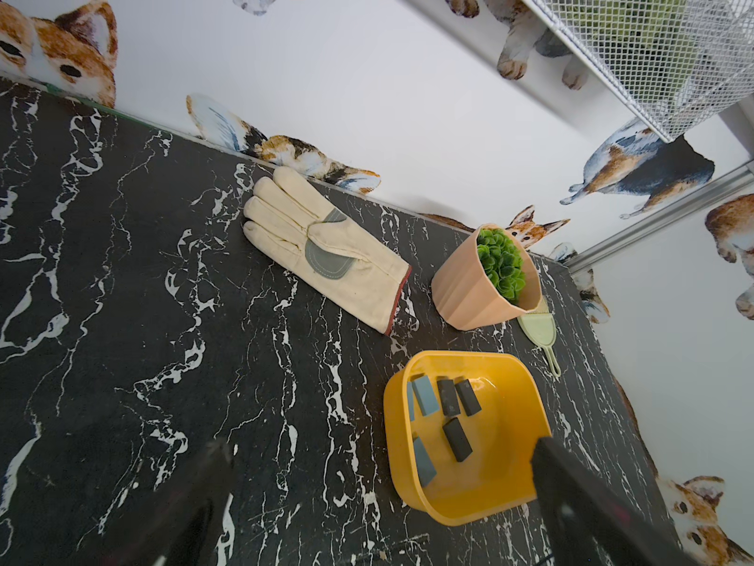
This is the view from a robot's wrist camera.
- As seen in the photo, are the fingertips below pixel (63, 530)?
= no
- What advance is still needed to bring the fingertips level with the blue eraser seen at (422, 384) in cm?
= 25.4
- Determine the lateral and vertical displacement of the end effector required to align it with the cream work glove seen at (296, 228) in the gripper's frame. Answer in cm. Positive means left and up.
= (11.9, -5.0)
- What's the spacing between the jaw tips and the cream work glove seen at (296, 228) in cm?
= 36.6
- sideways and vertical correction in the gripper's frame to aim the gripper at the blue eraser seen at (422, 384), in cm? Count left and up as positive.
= (-4.8, -22.3)
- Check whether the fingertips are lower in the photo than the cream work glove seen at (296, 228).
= yes
